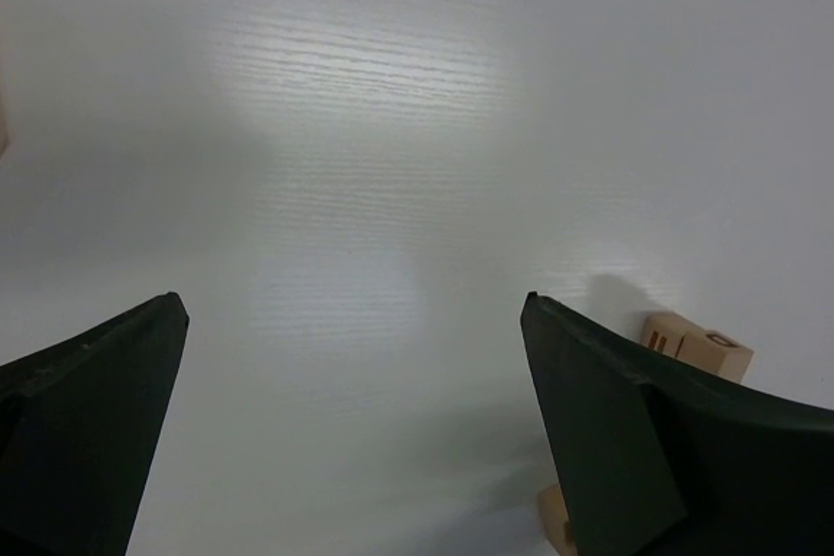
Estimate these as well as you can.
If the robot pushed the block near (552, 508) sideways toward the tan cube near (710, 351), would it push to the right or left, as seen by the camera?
right

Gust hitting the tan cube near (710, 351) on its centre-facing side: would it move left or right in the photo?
right

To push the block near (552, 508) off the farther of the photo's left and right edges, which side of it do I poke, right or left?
right

